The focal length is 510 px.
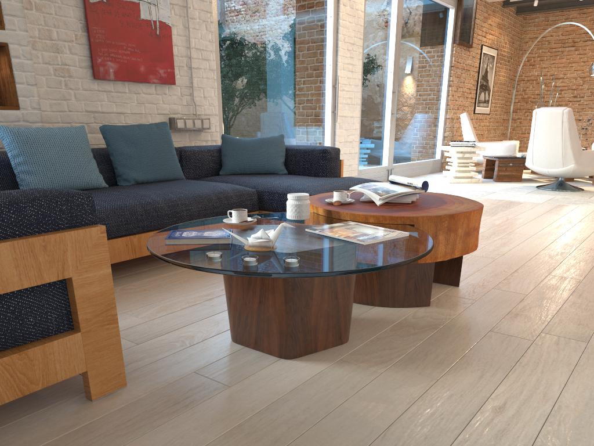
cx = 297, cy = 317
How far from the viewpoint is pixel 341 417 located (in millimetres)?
1501

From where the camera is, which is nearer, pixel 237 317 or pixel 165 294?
pixel 237 317

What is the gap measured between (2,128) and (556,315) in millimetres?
3047

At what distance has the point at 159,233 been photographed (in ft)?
6.49

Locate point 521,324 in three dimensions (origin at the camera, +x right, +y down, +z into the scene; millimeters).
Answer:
(973, 33, 2189)

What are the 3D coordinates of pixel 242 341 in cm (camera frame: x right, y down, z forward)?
(-21, 10, 197)

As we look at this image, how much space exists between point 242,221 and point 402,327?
0.81 meters

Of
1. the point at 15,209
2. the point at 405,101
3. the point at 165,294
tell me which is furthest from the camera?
the point at 405,101

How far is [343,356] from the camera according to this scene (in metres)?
1.89

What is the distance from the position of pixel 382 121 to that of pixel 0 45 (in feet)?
17.5

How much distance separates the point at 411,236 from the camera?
193 cm

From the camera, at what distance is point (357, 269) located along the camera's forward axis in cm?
149

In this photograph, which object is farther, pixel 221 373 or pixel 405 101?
pixel 405 101

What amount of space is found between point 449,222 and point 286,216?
0.73 meters

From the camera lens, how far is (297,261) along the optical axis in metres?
1.52

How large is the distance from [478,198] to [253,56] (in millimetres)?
2932

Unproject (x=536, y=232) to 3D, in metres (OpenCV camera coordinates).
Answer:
(1.92, -0.69, 4.07)

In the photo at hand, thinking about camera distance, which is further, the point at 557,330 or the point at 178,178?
the point at 178,178

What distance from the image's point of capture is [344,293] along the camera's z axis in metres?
1.90

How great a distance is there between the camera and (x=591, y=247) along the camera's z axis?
3555mm

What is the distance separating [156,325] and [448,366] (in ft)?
3.99

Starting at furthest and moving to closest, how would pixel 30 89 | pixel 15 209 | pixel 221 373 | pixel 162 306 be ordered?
pixel 30 89
pixel 162 306
pixel 221 373
pixel 15 209

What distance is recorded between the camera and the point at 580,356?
1894 millimetres
